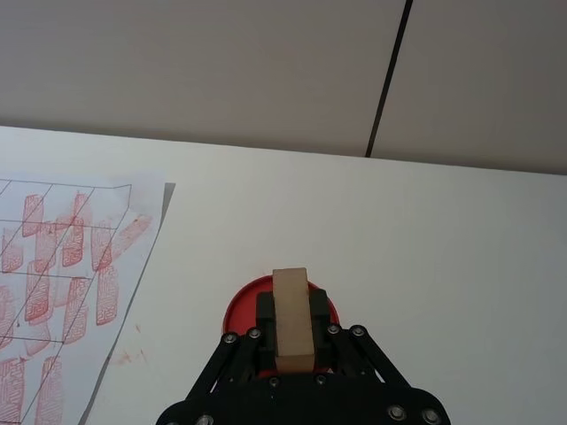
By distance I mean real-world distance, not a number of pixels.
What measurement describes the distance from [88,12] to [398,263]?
26.9 centimetres

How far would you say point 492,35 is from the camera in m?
0.216

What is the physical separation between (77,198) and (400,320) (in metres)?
0.236

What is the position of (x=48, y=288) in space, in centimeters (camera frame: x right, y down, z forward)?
(-14.2, 4.6, 21.2)

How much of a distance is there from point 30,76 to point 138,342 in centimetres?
23.2

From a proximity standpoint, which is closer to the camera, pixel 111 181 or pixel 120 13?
pixel 120 13

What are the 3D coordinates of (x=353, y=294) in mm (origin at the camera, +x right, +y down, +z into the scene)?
(46, 51, 217)

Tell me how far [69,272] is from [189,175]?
10.4 centimetres

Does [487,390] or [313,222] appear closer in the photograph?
[487,390]

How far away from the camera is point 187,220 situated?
24.5cm

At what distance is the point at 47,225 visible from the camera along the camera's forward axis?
0.777 ft

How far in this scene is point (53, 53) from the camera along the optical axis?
26.0cm

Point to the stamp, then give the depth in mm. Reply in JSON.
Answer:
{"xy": [292, 332], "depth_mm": 155}

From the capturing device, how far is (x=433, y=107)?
0.257 metres

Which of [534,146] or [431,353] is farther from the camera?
[534,146]

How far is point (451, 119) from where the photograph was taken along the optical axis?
10.36 inches

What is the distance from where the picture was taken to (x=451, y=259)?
234 millimetres

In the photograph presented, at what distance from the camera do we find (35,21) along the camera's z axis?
24.3 centimetres
